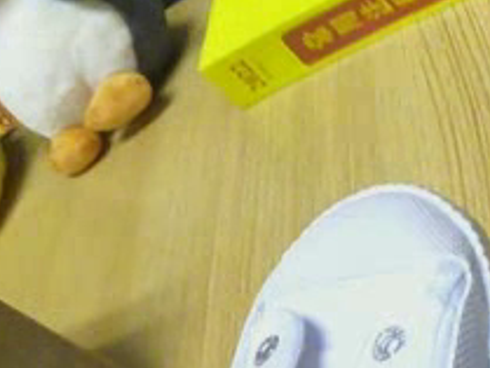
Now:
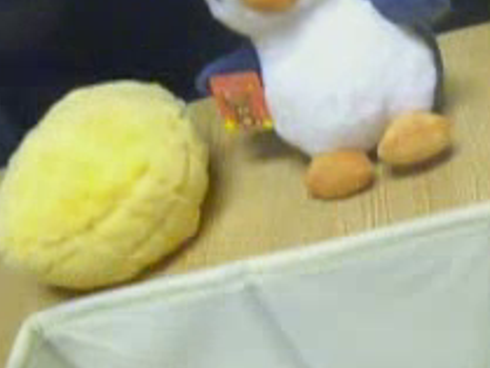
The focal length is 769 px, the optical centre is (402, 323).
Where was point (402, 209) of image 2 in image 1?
[117, 173]
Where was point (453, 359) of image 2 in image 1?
out of view
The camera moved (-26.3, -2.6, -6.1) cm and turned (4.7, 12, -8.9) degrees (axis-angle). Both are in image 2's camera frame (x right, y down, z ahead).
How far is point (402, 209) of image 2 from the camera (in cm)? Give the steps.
Same point in image 1: (117, 173)
Lens distortion: too large to triangulate
Depth by eye ≈ 49.2 cm
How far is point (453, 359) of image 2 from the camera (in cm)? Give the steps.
Same point in image 1: out of view, so can't triangulate
Depth by eye ≈ 30.4 cm
